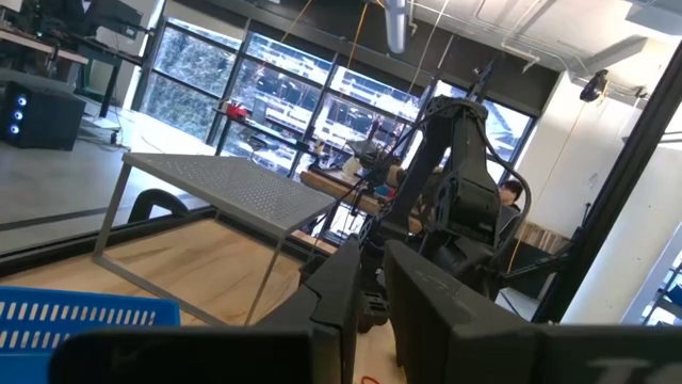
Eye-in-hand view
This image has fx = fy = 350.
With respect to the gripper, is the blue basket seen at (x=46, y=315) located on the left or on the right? left
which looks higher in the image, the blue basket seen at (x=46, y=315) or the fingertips the fingertips
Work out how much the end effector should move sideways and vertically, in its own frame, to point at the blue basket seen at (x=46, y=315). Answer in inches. left: 10 inches, down: 6 inches
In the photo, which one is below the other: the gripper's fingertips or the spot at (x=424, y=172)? the gripper's fingertips
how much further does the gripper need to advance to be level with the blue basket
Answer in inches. approximately 6 inches
